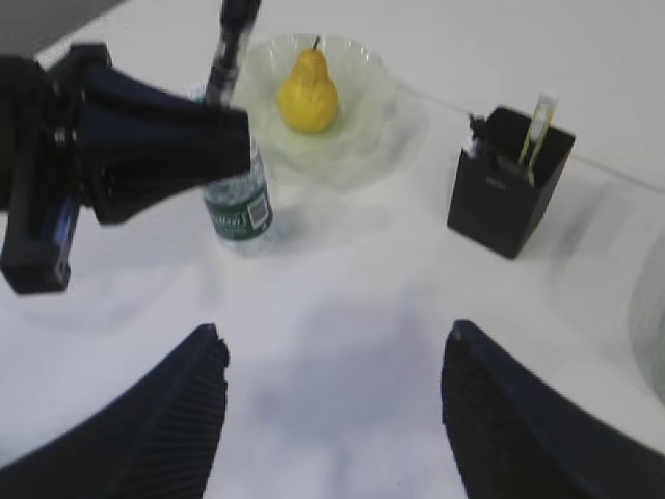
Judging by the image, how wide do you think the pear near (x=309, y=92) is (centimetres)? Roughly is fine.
7 centimetres
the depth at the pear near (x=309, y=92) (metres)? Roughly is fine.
0.58 metres
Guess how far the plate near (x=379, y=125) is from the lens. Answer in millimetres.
624 millimetres
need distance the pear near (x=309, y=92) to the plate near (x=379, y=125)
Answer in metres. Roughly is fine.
0.10 metres
